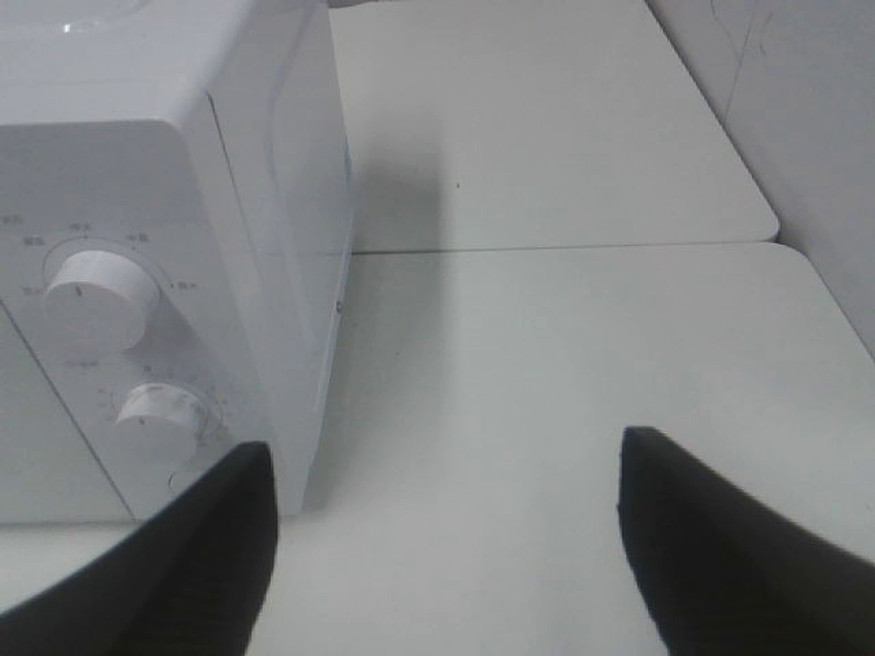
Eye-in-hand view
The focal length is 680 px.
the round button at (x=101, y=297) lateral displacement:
12cm to the left.
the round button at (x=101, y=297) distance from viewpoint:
24cm.
